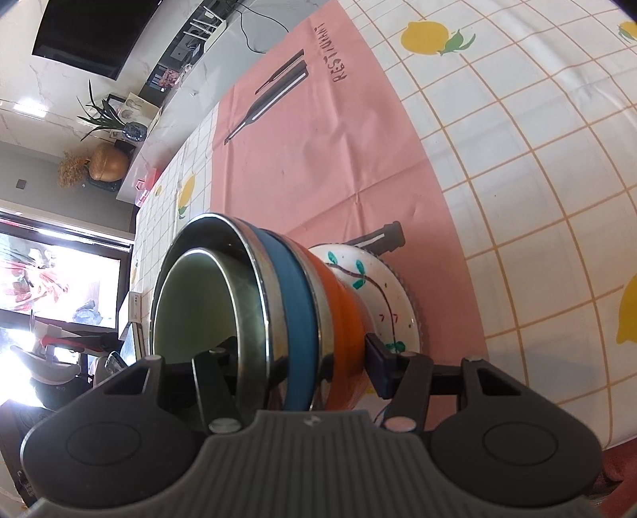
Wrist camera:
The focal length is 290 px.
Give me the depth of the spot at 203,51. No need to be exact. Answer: 117 centimeters
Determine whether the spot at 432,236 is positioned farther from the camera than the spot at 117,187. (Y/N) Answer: N
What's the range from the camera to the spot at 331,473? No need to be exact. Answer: 4 centimeters
